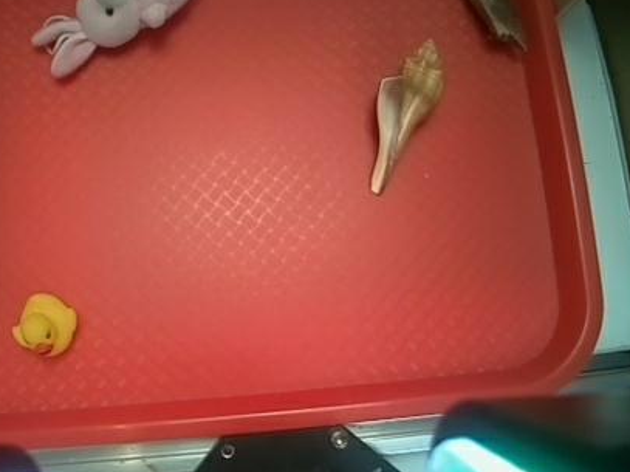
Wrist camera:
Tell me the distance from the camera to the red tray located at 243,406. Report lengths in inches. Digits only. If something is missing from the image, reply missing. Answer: 10.8
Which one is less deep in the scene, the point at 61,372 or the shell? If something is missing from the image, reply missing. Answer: point at 61,372
